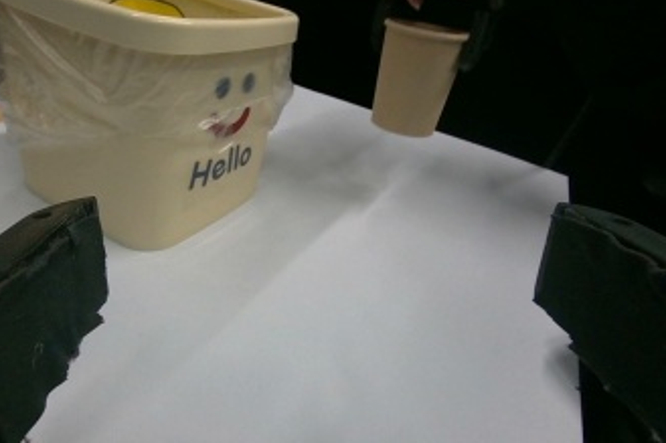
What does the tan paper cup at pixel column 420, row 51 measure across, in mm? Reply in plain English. Edge to edge, the tan paper cup at pixel column 420, row 51 spans 55 mm.
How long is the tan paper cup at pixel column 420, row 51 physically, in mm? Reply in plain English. Taking its longest dimension, the tan paper cup at pixel column 420, row 51 measures about 80 mm.
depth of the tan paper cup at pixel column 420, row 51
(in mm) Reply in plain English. In this image, the depth of the tan paper cup at pixel column 420, row 51 is roughly 315 mm.
